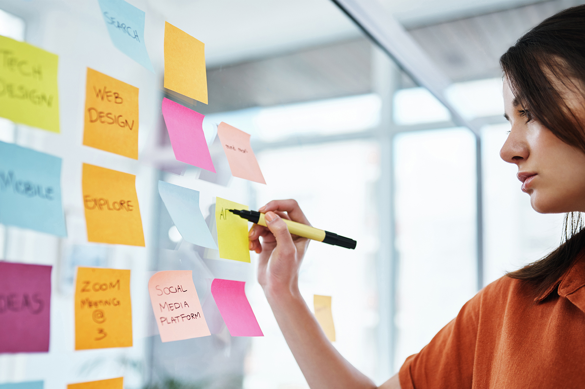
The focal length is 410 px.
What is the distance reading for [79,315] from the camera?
33cm

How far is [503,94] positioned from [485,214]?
56.4 inches

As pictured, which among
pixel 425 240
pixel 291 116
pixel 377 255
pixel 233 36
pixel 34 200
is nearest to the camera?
pixel 34 200

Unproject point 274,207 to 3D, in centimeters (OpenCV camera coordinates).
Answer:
(-3, 2, 57)

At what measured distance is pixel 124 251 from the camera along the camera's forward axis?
0.38 meters

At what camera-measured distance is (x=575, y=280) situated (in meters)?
0.57

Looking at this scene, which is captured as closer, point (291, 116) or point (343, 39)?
point (291, 116)

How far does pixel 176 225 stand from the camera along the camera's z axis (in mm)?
426

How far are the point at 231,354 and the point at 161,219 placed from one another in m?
0.24

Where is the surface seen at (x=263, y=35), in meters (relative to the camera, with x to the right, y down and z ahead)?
(-0.05, -0.27, 0.68)

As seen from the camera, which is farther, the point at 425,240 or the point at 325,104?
the point at 425,240

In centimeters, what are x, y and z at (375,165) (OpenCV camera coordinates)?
(23, -8, 113)

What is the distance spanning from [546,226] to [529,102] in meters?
1.68

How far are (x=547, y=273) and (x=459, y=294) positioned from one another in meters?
0.86

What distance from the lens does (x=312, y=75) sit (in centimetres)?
83

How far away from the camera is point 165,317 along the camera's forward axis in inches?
15.9

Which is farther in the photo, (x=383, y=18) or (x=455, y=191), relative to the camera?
(x=455, y=191)

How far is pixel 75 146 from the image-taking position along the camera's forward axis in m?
0.34

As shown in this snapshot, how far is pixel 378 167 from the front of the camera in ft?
3.76

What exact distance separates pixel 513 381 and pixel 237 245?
1.35ft

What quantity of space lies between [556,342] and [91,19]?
66 centimetres

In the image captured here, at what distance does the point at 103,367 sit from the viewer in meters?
0.36

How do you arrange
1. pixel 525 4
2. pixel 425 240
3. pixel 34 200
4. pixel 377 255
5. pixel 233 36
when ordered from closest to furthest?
1. pixel 34 200
2. pixel 233 36
3. pixel 377 255
4. pixel 425 240
5. pixel 525 4
